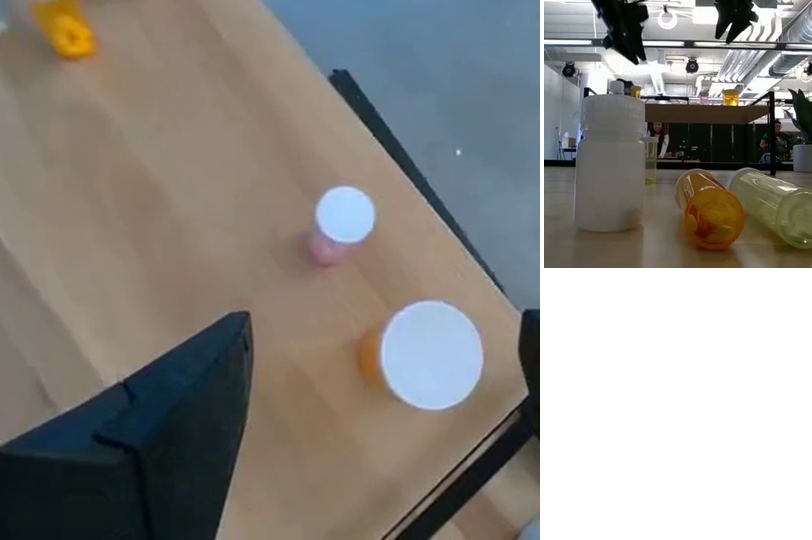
1. Tell me how much farther the gripper must advance to line up with the orange bottle seen at (425,353).
~105 millimeters
2. To point the jaws dead-on at the orange bottle seen at (425,353), how much should they move horizontally and vertically in the gripper frame?
right 24 millimeters, then down 71 millimeters
